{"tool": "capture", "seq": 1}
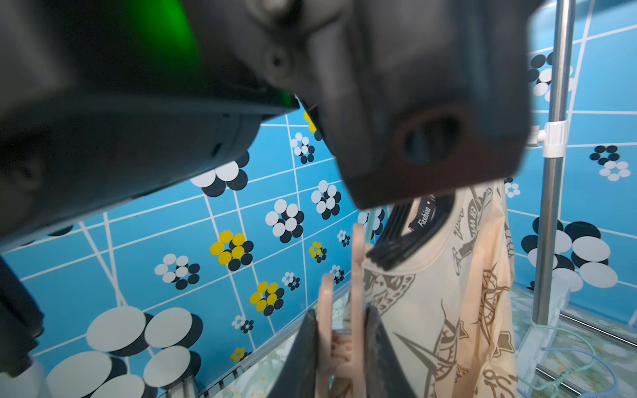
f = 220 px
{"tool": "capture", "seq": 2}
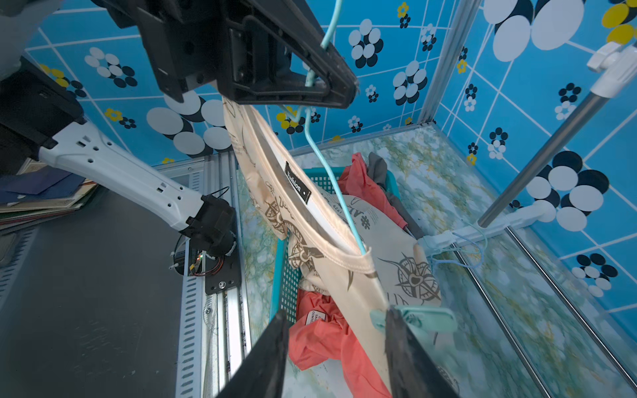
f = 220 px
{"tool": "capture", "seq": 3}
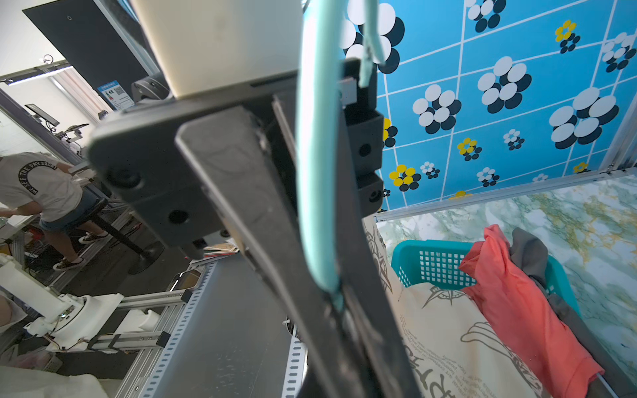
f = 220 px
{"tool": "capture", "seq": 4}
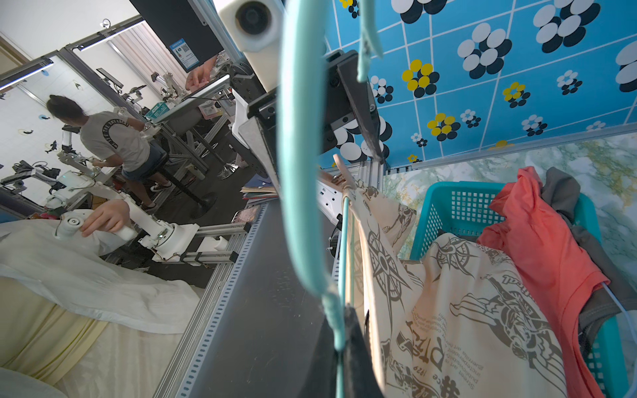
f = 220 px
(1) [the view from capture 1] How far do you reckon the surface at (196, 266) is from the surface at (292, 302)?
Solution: Straight line: 294mm.
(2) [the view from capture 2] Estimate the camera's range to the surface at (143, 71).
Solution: I'd say 510mm.
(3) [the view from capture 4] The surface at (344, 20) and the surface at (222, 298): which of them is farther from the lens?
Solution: The surface at (222, 298), by depth.
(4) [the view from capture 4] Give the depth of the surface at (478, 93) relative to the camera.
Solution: It's about 591mm away.
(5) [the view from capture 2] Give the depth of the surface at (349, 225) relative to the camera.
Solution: Depth: 164mm.
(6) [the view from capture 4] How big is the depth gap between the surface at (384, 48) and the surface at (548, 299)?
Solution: My estimate is 225mm.
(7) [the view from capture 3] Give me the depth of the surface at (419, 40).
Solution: I'd say 457mm.
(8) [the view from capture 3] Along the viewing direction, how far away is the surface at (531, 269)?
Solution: It's 359mm away.
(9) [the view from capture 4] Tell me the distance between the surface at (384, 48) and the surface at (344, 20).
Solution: Around 115mm, point to point.
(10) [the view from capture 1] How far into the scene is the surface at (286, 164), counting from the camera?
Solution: Roughly 588mm from the viewpoint.
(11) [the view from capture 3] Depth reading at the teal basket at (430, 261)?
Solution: The teal basket at (430, 261) sits about 465mm away.
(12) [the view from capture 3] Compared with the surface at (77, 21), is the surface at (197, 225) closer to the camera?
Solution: Yes
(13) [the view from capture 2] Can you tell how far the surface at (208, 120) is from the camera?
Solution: 641mm from the camera.
